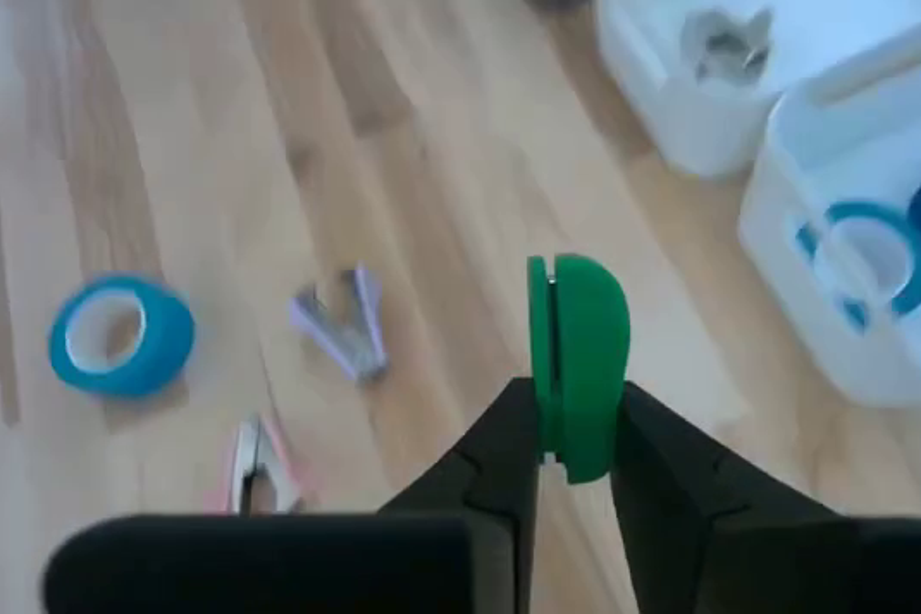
The width of the blue tape roll @ (131,374) is 6.5 centimeters.
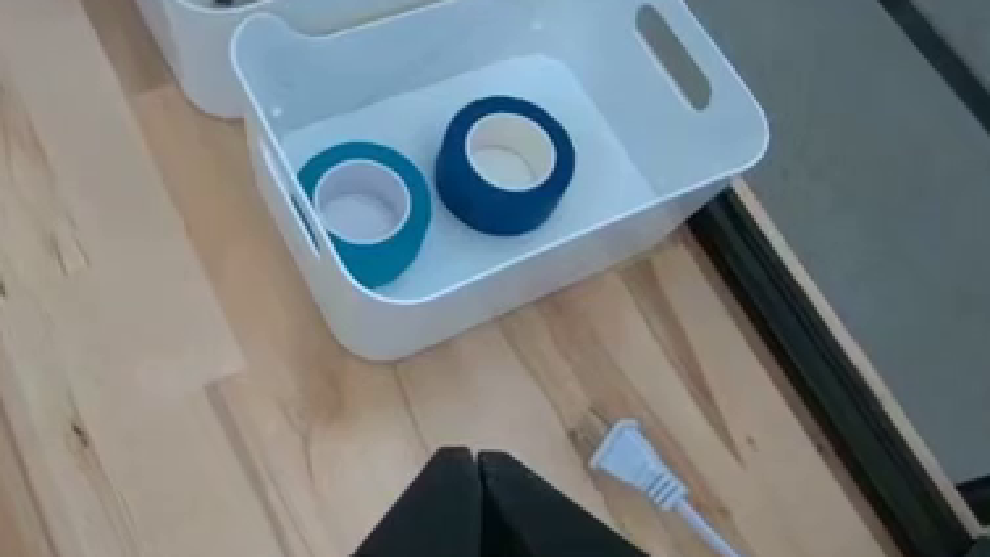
The width of the tape @ (508,148) is 5.9 centimeters.
